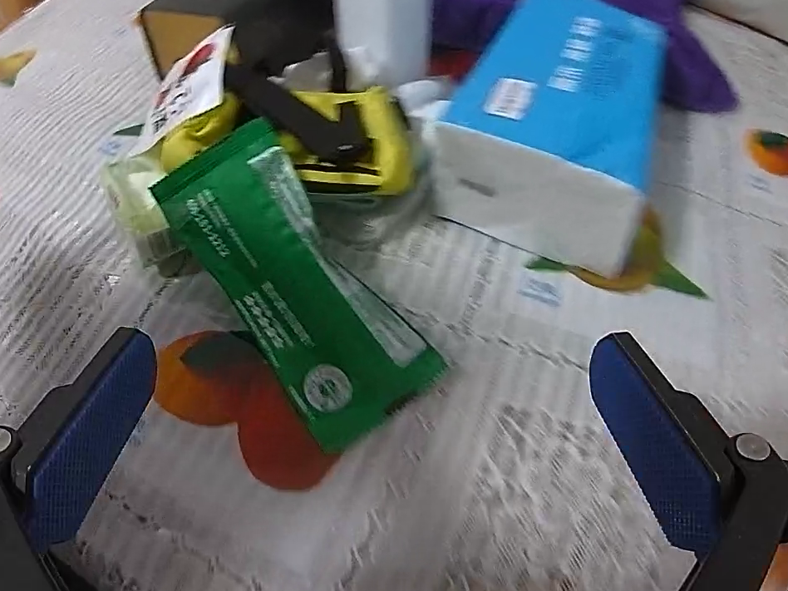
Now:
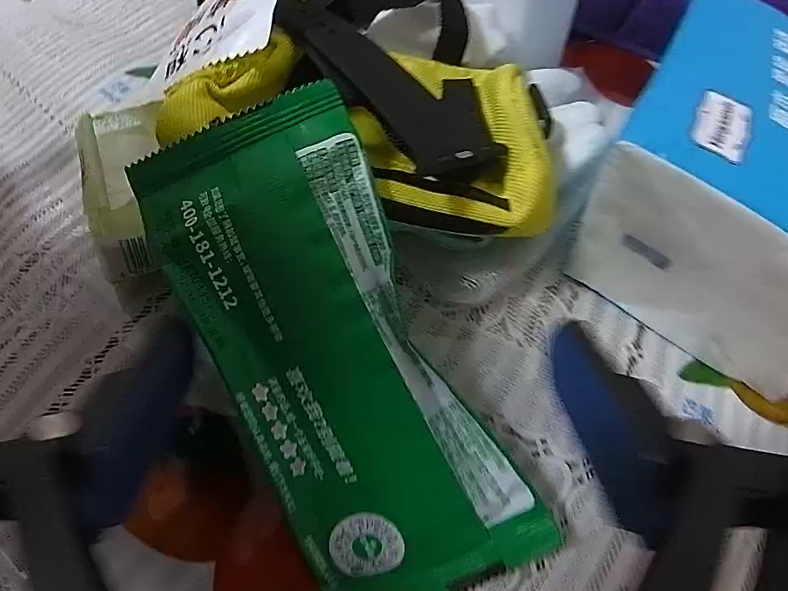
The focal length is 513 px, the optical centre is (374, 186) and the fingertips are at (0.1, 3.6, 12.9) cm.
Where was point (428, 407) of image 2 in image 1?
[346, 292]
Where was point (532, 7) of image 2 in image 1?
[392, 43]
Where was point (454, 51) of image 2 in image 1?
[341, 84]
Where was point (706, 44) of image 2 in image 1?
[516, 43]
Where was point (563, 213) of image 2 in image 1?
[427, 173]
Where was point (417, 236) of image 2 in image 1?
[333, 205]
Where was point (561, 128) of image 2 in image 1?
[420, 121]
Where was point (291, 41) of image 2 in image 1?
[234, 96]
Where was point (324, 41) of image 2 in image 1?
[254, 92]
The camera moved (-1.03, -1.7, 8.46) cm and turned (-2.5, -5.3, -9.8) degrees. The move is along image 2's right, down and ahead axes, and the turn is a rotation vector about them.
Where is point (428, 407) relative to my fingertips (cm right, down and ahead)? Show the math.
Same point in image 1: (346, 292)
Lens distortion: too large to triangulate
Depth by eye ≈ 10.0 cm
Right of the camera ≈ 1.1 cm
Down from the camera ≈ 4.6 cm
From the fingertips = (right, down, depth) - fingertips = (1.1, 4.6, 10.0) - (0.1, 3.6, 12.9) = (1.0, 1.0, -2.9) cm
Is that point where the fingertips would close? maybe
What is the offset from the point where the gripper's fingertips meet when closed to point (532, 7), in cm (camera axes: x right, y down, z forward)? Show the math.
Same point in image 1: (392, 43)
Lens distortion: too large to triangulate
Depth by eye ≈ 17.7 cm
Right of the camera ≈ 5.9 cm
Down from the camera ≈ -6.7 cm
From the fingertips = (right, down, depth) - fingertips = (5.9, -6.7, 17.7) - (0.1, 3.6, 12.9) = (5.8, -10.3, 4.8) cm
Is that point where the fingertips would close? no
